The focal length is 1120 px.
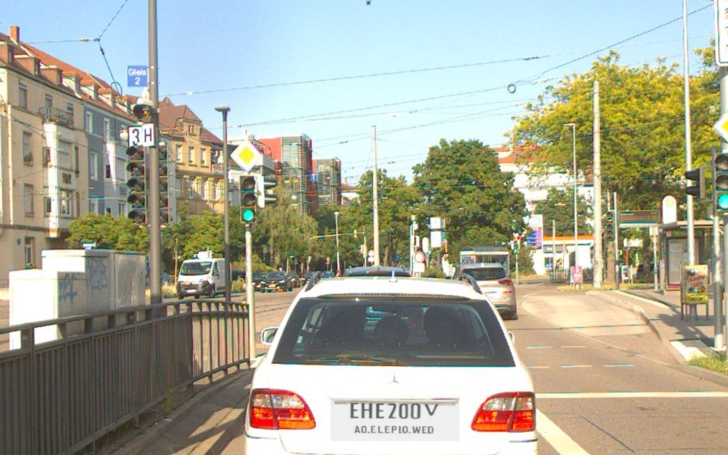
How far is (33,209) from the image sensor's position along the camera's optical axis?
7750cm

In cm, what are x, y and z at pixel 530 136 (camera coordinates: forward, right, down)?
(7000, 1040, -539)

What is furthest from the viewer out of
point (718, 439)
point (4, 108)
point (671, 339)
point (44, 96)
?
point (44, 96)

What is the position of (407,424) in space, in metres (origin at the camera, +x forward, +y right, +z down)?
(5.94, 0.23, 1.00)

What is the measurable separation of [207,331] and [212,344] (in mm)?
274

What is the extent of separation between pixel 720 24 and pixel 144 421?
10531 mm

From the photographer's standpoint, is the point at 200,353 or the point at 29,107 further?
the point at 29,107

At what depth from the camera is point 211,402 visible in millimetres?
11807

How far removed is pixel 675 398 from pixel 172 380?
19.6 feet

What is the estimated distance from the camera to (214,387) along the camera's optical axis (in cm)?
1289

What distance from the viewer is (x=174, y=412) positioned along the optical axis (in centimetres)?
1040

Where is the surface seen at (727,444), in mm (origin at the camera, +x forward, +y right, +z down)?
(9859, 3240, 1837)

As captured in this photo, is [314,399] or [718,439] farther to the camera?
[718,439]

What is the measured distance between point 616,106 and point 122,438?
5988 cm

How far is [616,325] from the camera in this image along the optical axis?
2738 cm

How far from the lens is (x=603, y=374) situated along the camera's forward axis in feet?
53.5

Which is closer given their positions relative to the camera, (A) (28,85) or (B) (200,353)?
(B) (200,353)

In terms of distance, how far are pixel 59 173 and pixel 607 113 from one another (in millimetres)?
38514

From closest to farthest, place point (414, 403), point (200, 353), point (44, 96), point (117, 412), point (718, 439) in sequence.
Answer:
point (414, 403) → point (117, 412) → point (718, 439) → point (200, 353) → point (44, 96)

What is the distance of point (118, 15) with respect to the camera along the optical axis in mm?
11197

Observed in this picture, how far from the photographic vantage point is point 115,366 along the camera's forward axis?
28.3 ft

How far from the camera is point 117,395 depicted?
8588 mm

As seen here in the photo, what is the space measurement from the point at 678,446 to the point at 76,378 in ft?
17.3
